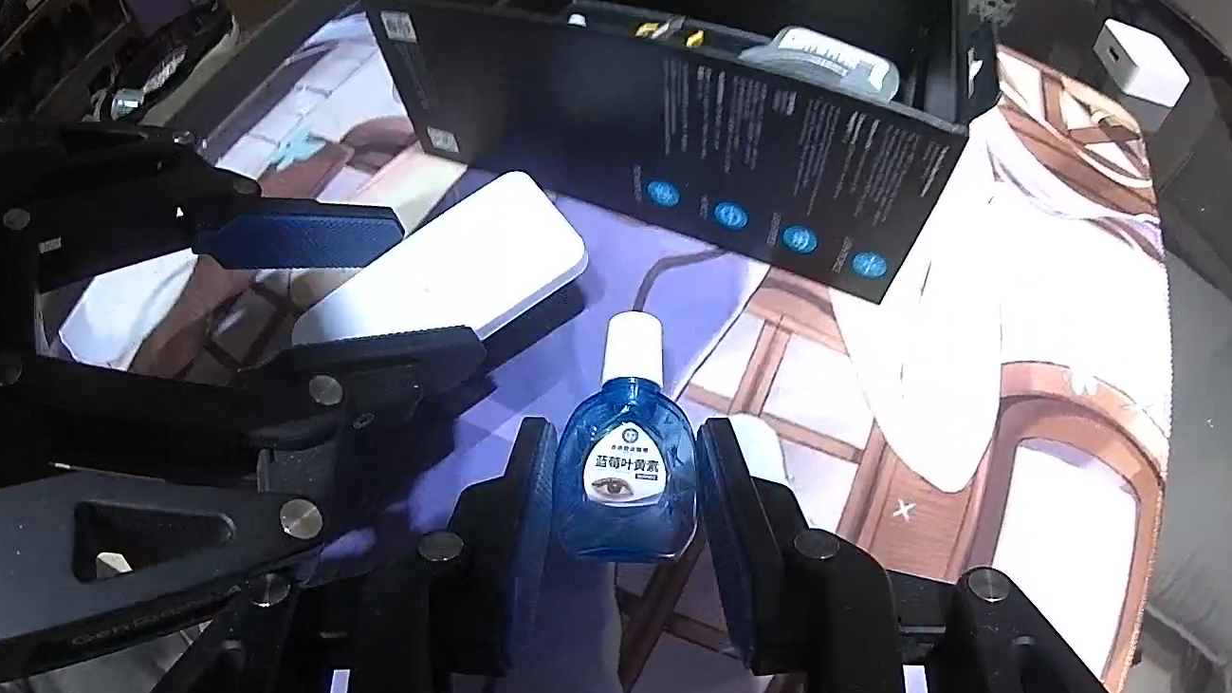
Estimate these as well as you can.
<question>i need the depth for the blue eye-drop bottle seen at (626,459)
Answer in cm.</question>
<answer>Estimated at 11.1 cm.</answer>
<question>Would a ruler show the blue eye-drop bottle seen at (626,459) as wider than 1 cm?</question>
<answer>Yep.</answer>
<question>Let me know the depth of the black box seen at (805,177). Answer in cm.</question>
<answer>14.1 cm, roughly.</answer>
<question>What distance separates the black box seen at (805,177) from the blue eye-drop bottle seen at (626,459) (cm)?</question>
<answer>~8.3 cm</answer>
